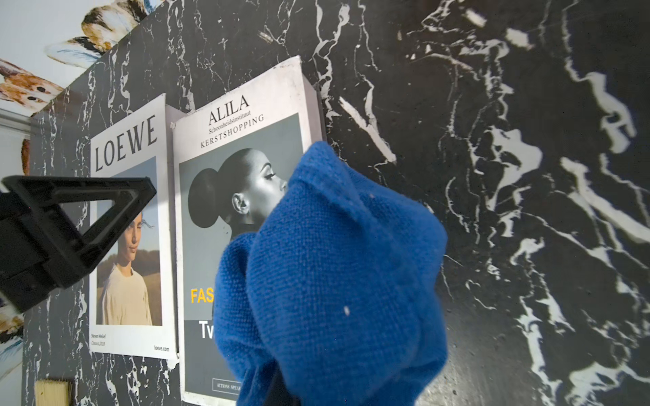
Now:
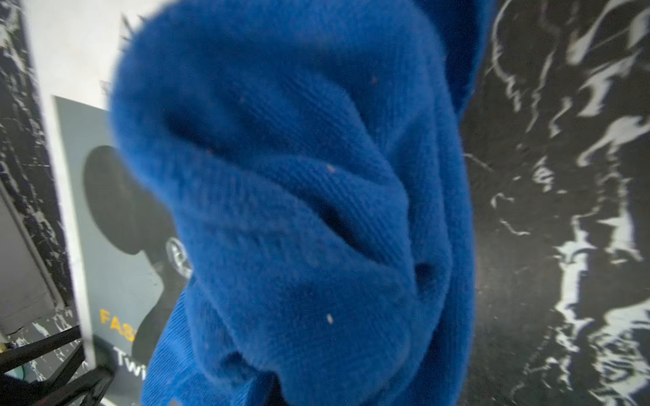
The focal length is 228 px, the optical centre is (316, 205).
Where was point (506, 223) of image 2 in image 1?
[479, 300]
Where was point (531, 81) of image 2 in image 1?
[471, 217]
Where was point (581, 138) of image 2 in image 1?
[508, 249]
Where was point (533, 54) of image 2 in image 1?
[468, 205]
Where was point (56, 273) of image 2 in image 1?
hidden
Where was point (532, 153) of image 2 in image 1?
[482, 256]
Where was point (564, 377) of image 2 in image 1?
out of view
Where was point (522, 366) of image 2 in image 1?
out of view
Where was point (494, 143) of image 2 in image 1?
[459, 249]
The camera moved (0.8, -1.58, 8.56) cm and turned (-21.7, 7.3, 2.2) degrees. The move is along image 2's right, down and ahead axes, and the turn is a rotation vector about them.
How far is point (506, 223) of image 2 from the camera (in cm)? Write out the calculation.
Same point in image 1: (479, 300)
Lens distortion: small
With the camera's turn undone = (479, 300) rotated by (21.7, -7.3, -2.2) degrees = (431, 200)
Disparity in x = 431 - 506 = -75 px
Pixels from centre = 431 - 316 = 115 px
Depth = (focal length * move right - pixels from centre * move ahead) / disparity = (228 * 0.8 - 115 * 8.56) / (-75) = (182.4 - 984.4) / (-75) = -802 / (-75) = 10.7 cm
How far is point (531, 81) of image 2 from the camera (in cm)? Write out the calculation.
Same point in image 1: (471, 217)
Lens distortion: small, but non-square pixels can throw off triangulation
Depth ~ 9.3 cm
